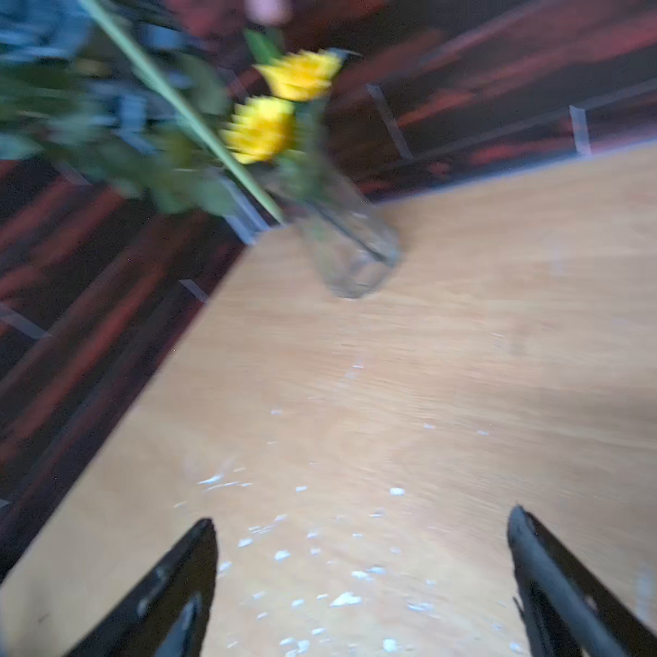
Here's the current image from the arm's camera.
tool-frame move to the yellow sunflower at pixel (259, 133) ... 10 centimetres left, 8 centimetres up, 34 centimetres forward
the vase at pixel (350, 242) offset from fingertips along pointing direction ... 38 centimetres
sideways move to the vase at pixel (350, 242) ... 1 centimetre left
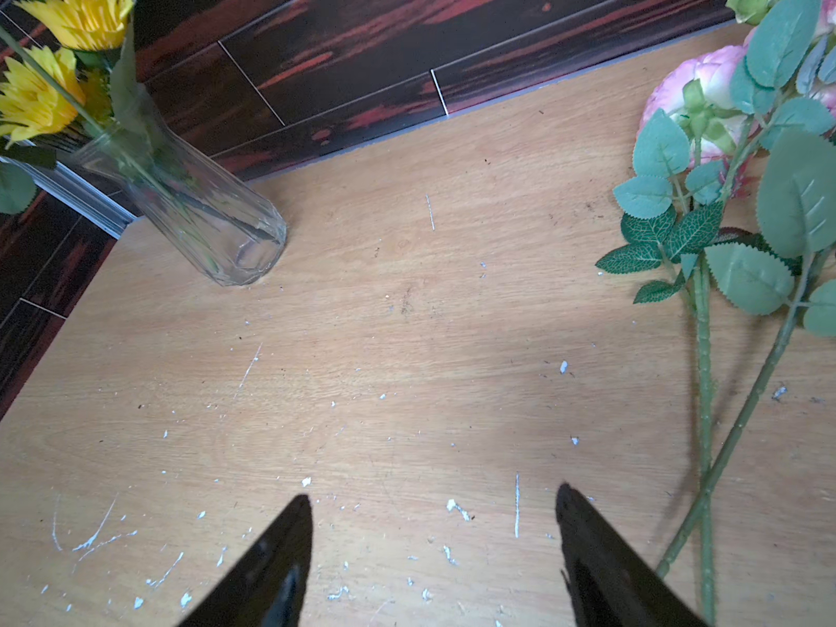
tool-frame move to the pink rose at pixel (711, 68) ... 20 centimetres right, 12 centimetres up, 23 centimetres forward
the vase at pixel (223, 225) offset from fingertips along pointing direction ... 31 centimetres
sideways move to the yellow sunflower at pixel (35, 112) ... 30 centimetres left
